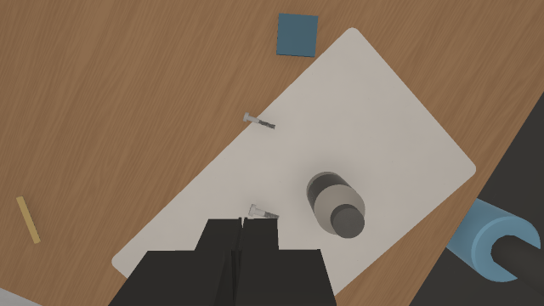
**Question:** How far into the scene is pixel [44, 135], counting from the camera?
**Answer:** ~38.8 cm.

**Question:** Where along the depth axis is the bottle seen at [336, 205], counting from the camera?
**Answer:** ~31.1 cm.

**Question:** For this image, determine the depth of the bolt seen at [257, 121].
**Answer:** ~38.1 cm.

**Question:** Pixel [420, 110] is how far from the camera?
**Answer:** ~39.2 cm.

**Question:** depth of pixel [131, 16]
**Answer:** ~36.9 cm.

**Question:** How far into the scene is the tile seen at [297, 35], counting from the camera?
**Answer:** ~36.9 cm.

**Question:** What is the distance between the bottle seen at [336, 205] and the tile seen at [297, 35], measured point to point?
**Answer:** ~20.1 cm.

